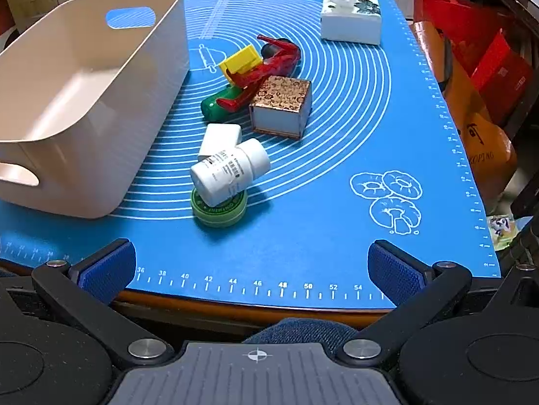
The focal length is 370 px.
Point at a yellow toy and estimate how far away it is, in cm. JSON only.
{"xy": [244, 59], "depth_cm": 34.3}
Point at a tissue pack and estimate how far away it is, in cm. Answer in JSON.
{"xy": [352, 19], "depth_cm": 48.3}
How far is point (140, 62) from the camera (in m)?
0.31
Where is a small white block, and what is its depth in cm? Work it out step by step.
Position in the image: (220, 136)
Opposite edges: (202, 143), (240, 127)
Span in pixels = √((240 - 202)² + (143 - 127)²) = 41 px
True span ≈ 4.1 cm
Depth = focal length × true span / span in pixels = 370 × 4.1 / 41 = 37.0 cm
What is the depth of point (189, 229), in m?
0.31
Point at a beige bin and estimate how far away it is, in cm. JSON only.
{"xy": [63, 136], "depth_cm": 23.1}
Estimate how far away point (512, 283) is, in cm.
7.0
